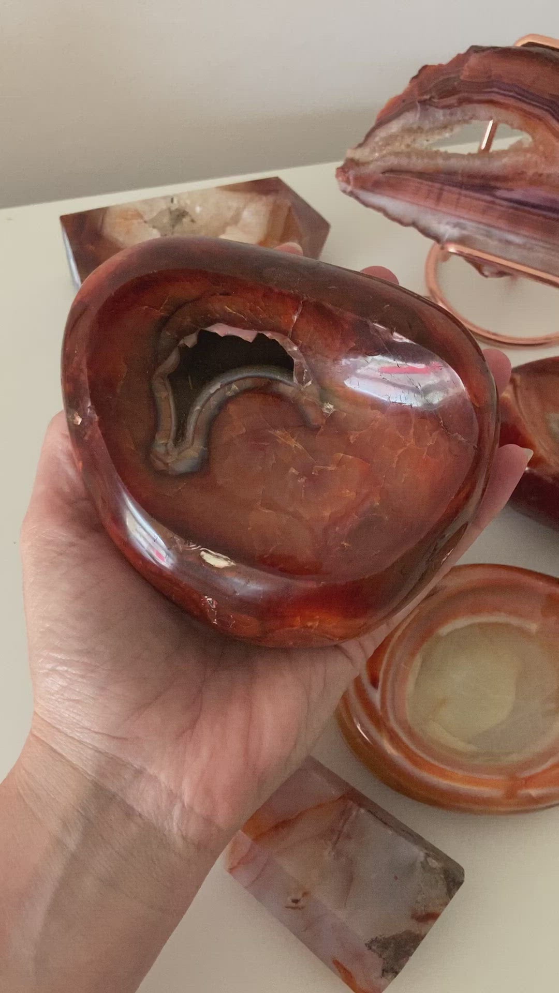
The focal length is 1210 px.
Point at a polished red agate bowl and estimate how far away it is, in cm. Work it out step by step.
Pixel: (274, 434)
Opposite edges: (71, 312), (456, 541)
Size in pixels = √((456 - 71)² + (541 - 312)²) = 448 px
Real size ≈ 11.3 cm
Distance = focal length × real size / size in pixels = 1210 × 11.3 / 448 = 30.5 cm
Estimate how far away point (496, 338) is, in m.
0.426
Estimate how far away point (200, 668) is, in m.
0.317
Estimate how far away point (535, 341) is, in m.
0.426
